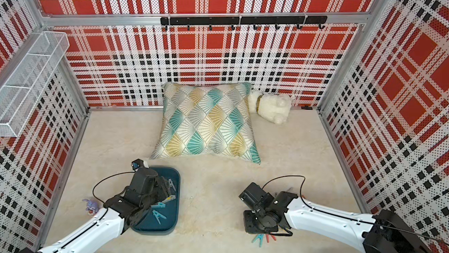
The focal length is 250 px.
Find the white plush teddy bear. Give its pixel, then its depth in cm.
(269, 108), 112.9 cm
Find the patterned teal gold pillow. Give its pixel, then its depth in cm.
(198, 120), 96.4 cm
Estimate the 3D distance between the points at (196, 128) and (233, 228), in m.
0.378
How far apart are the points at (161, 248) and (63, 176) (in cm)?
53.3
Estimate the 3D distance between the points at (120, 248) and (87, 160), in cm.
40.7
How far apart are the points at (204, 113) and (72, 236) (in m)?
0.631
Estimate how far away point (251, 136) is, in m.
0.976
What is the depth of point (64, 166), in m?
1.086
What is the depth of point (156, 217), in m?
0.876
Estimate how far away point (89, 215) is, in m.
0.878
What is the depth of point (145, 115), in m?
1.211
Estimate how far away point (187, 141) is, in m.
0.947
